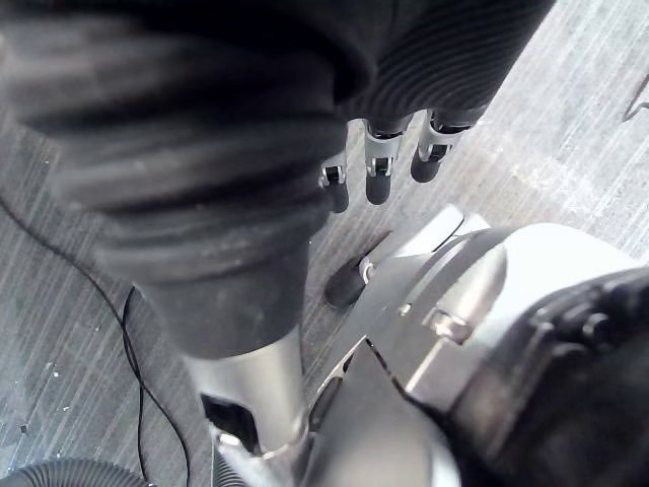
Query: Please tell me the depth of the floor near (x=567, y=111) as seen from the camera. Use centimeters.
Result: 53.7
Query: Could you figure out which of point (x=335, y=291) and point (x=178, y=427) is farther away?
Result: point (x=178, y=427)
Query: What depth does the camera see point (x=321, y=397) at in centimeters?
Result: 12.8
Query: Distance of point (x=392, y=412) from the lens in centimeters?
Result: 9.4
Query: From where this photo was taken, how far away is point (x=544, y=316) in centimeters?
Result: 8.8
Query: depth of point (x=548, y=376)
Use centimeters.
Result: 7.9
